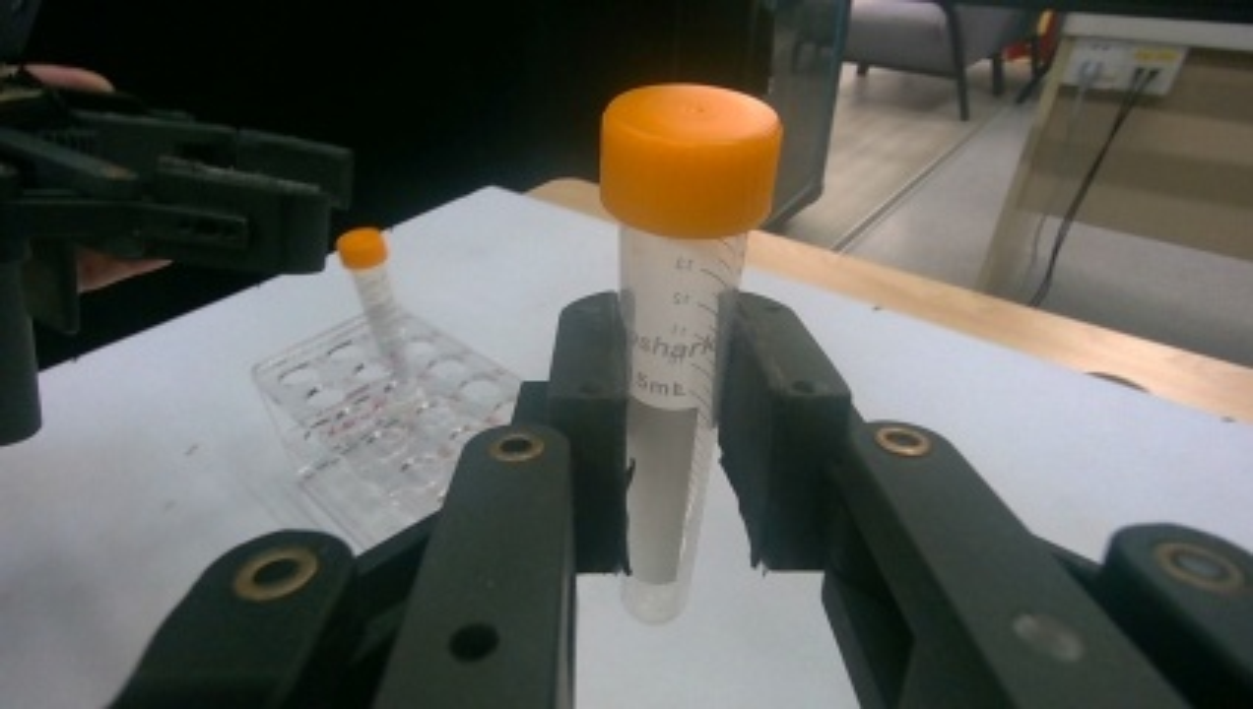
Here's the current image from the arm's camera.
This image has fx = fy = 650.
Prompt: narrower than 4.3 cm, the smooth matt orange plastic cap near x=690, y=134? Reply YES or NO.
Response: YES.

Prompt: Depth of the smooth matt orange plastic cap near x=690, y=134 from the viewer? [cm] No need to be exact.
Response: 6 cm.

